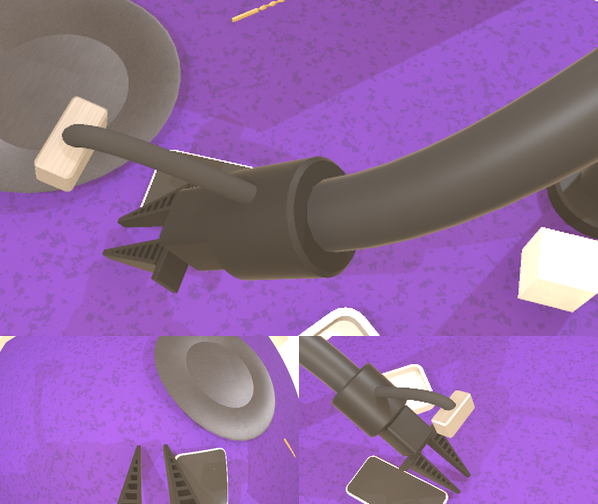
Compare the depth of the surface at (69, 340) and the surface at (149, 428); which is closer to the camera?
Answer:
surface at (149, 428)
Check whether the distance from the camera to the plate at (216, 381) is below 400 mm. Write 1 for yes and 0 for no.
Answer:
1
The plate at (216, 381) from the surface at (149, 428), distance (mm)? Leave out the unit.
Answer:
126
